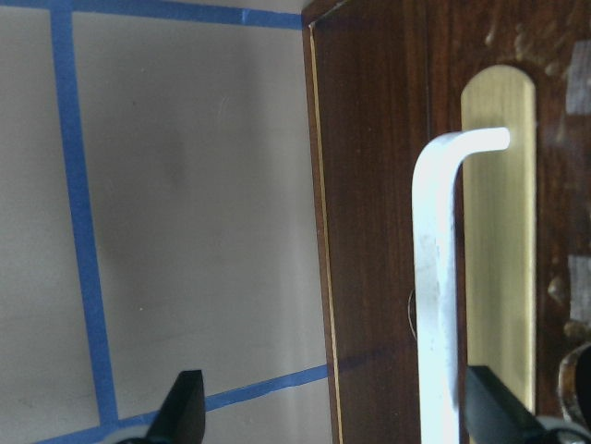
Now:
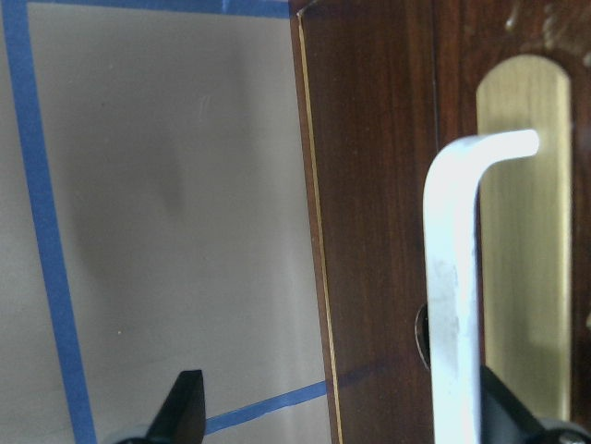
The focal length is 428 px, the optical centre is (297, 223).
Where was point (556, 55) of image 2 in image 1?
[524, 65]
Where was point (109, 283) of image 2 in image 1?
[133, 264]
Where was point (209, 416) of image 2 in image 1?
[217, 393]
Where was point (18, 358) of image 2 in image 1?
[51, 328]
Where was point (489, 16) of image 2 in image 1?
[472, 32]
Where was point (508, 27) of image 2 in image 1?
[487, 42]
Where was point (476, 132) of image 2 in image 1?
[460, 130]
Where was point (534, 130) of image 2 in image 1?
[506, 128]
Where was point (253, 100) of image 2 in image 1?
[267, 102]
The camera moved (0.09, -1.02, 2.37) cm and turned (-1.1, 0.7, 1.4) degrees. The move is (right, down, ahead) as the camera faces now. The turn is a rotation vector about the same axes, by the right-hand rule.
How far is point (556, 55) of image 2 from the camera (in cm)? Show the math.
Match in image 1: (524, 65)
Lens distortion: small
Corrected for the turn = (524, 65) rotated by (1.1, -0.7, -1.4) degrees = (515, 51)
Shift in x = 515 − 556 = -41 px
Pixels from centre = 515 − 297 = 218 px
Depth = (focal length × move right − pixels from centre × move ahead) / shift = (428 × 0.09 − 218 × 2.37) / (-41) = (38.52 − 516.66) / (-41) = -478.14 / (-41) = 11.7 cm
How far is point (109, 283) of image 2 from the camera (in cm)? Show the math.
Match in image 1: (133, 264)
Lens distortion: small
Corrected for the turn = (133, 264) rotated by (1.1, -0.7, -1.4) degrees = (128, 260)
Shift in y = 260 − 283 = -23 px
Pixels from centre = 260 − 223 = 37 px
Depth = (focal length × move down − pixels from centre × move ahead) / shift = (428 × (-1.02) − 37 × 2.37) / (-23) = (-436.56 − 87.69) / (-23) = -524.25 / (-23) = 22.8 cm
